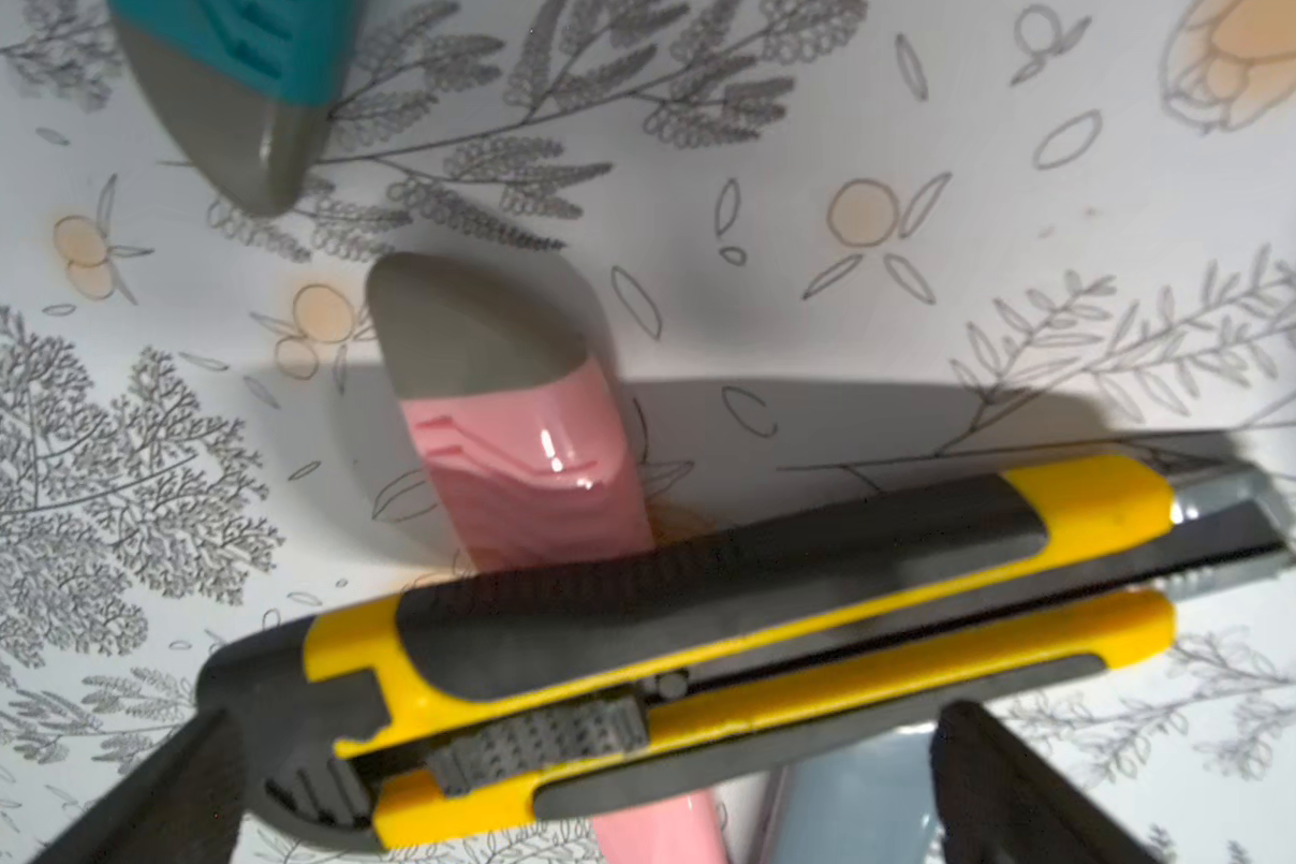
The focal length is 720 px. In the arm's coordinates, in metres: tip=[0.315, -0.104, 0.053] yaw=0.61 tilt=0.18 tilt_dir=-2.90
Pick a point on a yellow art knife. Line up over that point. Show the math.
Yellow art knife: pixel (744, 636)
Where the gripper would land: (587, 698)
Offset right in the picture ≈ 0.020 m
Offset up in the picture ≈ 0.010 m
Picture right, in the arm's axes = (cos(yaw), sin(yaw)) = (cos(0.61), sin(0.61)) = (0.820, 0.573)
Picture up, in the arm's axes = (-sin(yaw), cos(yaw)) = (-0.573, 0.820)
Move = offset right × picture right + offset up × picture up = 0.020 × (0.820, 0.573) + 0.010 × (-0.573, 0.820) = (0.011, 0.020) m
Goal = tip + move = (0.315, -0.104) + (0.011, 0.020) = (0.326, -0.084) m
Distance to move = √(0.011² + 0.020²) = 0.023 m
Lined up already (within 0.02 m)? 0.023 ≥ 0.02, so no
